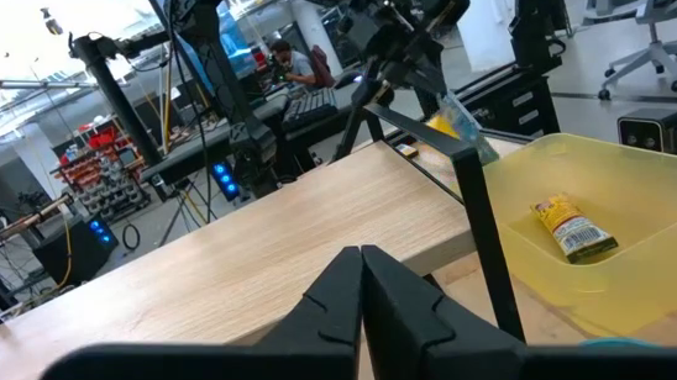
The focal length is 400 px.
Q: Range to the point at (625, 74)? Round it.
A: ~2.5 metres
Q: Which one is more distant from the lens: the point at (481, 111) or the point at (59, 120)?
A: the point at (59, 120)
Q: How far does the camera sit from the point at (591, 103)? Round it.
A: ~2.5 metres
